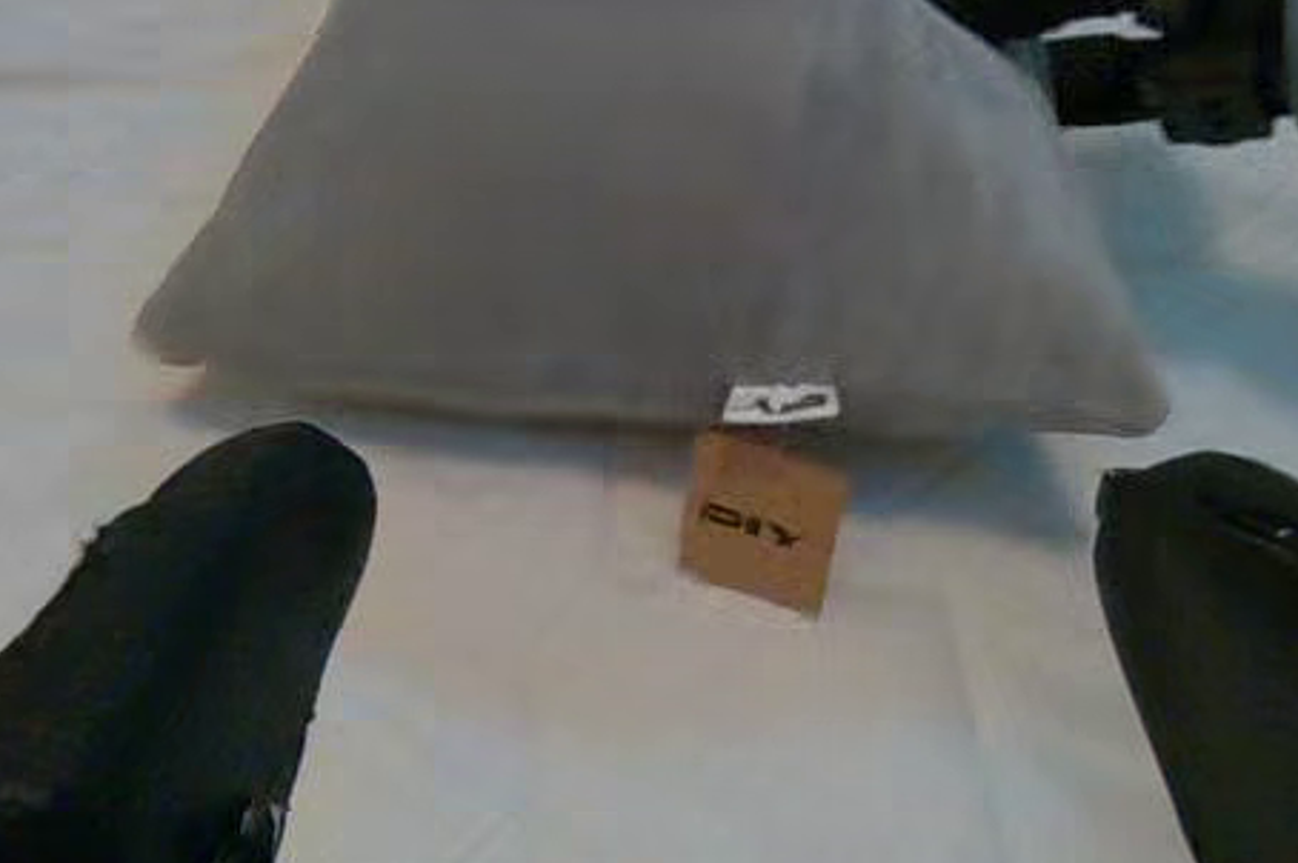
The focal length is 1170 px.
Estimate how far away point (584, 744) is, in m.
0.291
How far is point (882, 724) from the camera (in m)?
0.295
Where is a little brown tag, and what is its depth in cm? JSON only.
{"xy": [761, 527], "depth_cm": 32.1}
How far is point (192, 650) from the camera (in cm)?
7.0
